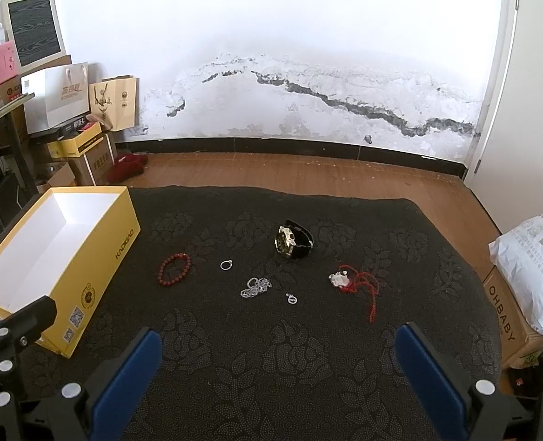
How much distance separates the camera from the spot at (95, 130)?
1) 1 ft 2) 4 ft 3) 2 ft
2)
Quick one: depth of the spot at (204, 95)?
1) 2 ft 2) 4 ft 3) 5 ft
3)
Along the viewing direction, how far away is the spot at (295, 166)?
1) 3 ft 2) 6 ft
2)
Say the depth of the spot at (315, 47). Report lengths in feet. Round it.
5 ft
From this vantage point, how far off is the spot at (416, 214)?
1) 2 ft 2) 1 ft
1)
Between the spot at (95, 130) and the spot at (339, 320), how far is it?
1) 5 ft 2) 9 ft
1)
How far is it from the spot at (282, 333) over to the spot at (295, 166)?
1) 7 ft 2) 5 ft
2)
